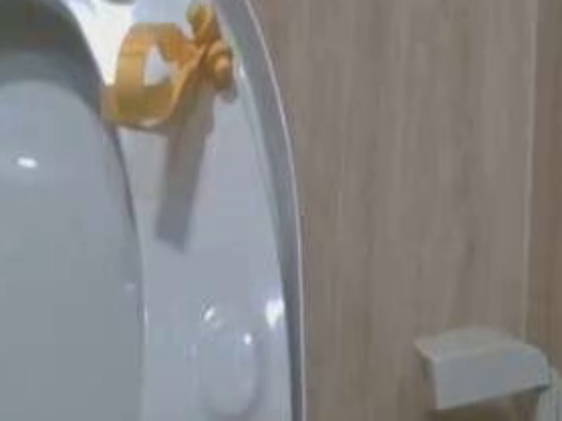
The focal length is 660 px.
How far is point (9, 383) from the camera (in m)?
0.393
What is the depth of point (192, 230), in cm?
36.8
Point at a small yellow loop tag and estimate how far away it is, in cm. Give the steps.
Pixel: (198, 57)
Endpoints: (104, 94), (223, 40)
Size in pixels = √((223 − 104)² + (94 − 40)²) = 131 px
Physical size ≈ 7.0 cm
Distance = focal length × physical size ÷ size in pixels = 660 × 7.0 ÷ 131 = 35.3 cm
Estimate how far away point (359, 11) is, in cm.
70.5
